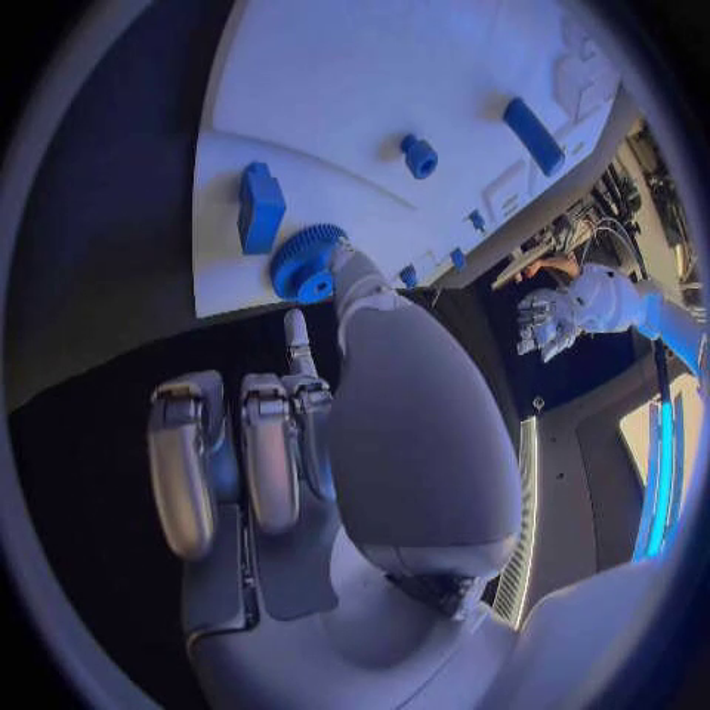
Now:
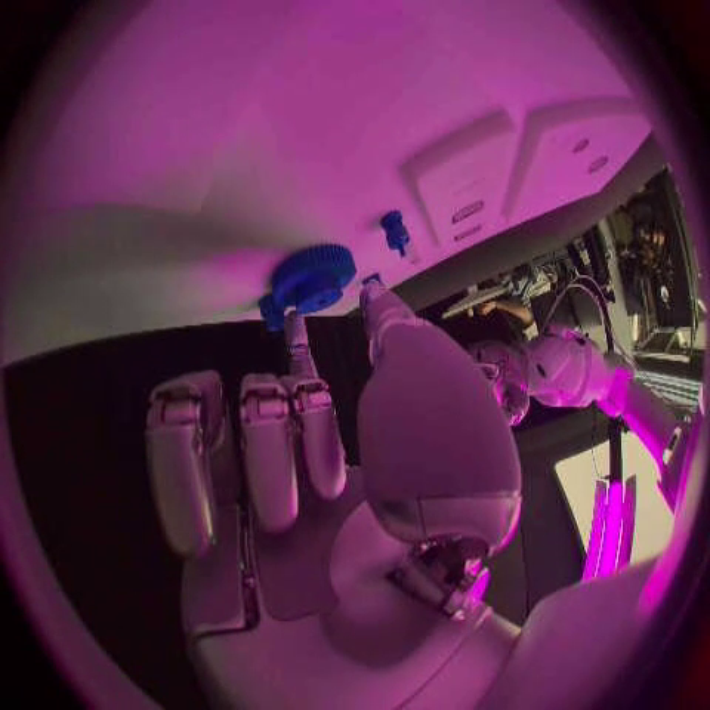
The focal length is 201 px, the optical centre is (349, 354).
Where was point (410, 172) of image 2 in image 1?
[485, 193]
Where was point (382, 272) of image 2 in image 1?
[461, 246]
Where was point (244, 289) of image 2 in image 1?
[401, 262]
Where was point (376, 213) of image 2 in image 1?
[469, 213]
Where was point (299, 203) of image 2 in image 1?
[445, 214]
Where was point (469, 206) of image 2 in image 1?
[510, 198]
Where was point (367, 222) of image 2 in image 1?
[464, 218]
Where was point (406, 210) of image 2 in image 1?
[480, 209]
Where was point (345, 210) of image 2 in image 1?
[458, 214]
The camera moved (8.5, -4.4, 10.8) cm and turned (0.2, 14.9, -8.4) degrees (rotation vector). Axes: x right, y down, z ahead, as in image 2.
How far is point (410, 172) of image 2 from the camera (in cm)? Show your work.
Same point in image 1: (485, 193)
Lens distortion: too large to triangulate
Depth by eye ≈ 7.4 cm
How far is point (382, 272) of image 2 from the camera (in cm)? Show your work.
Same point in image 1: (461, 246)
Lens distortion: too large to triangulate
Depth by eye ≈ 19.5 cm
